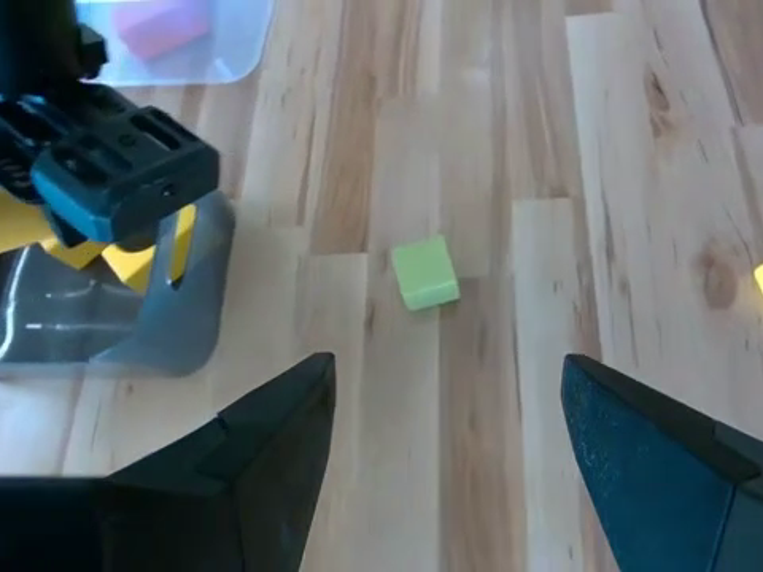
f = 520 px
1. If a plate must go to the left of both the red block at (154, 26) and the light green block at (423, 264) in the image, which one must it go beside, the red block at (154, 26) or the light green block at (423, 264)?
the red block
2. Hauling the red block at (154, 26) over to the light green block at (423, 264), which side of the red block at (154, 26) is the leading side, right or left?
right
